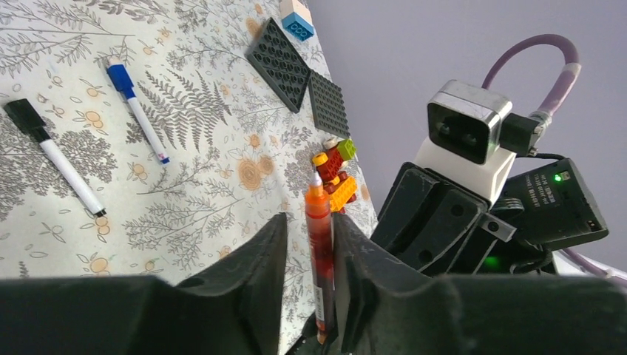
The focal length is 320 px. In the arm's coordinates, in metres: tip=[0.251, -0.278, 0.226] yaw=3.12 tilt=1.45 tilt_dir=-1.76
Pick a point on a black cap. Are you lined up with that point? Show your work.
Black cap: pixel (22, 114)
Going straight down, the gripper lands at: (99, 274)
Error right in the image ≈ -0.090 m
Error up in the image ≈ 0.099 m
Image right, in the arm's axes = (cos(yaw), sin(yaw)) = (cos(3.12), sin(3.12)) = (-1.000, 0.022)
Image up, in the arm's axes = (-sin(yaw), cos(yaw)) = (-0.022, -1.000)
Move = error right × image right + error up × image up = -0.090 × (-1.000, 0.022) + 0.099 × (-0.022, -1.000) = (0.088, -0.101) m
Goal = tip + move = (0.251, -0.278) + (0.088, -0.101) = (0.339, -0.379) m
Distance to move = √(0.088² + (-0.101)²) = 0.134 m
Lined up (within 0.02 m)? 0.134 ≥ 0.02, so no
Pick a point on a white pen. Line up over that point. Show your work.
White pen: pixel (116, 70)
Going straight down, the gripper lands at: (99, 274)
Error right in the image ≈ -0.048 m (measured parallel to the ground, though from here the point appears right of the landing spot)
Error up in the image ≈ 0.182 m
Image right, in the arm's axes = (cos(yaw), sin(yaw)) = (cos(3.12), sin(3.12)) = (-1.000, 0.022)
Image up, in the arm's axes = (-sin(yaw), cos(yaw)) = (-0.022, -1.000)
Move = error right × image right + error up × image up = -0.048 × (-1.000, 0.022) + 0.182 × (-0.022, -1.000) = (0.044, -0.183) m
Goal = tip + move = (0.251, -0.278) + (0.044, -0.183) = (0.295, -0.461) m
Distance to move = √(0.044² + (-0.183)²) = 0.188 m
Lined up before moving (within 0.02 m)? 0.188 ≥ 0.02, so no
